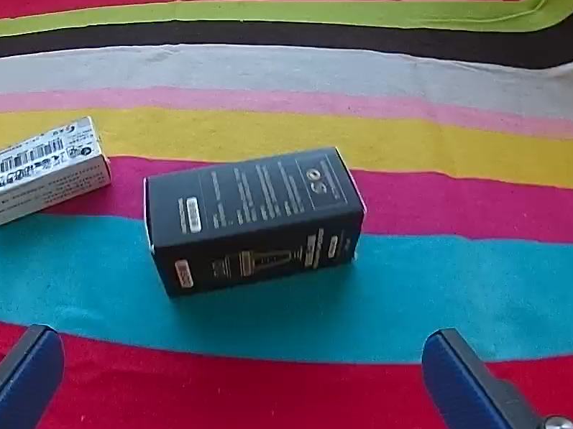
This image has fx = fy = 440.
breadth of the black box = 5 cm
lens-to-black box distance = 16 cm
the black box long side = 8 cm
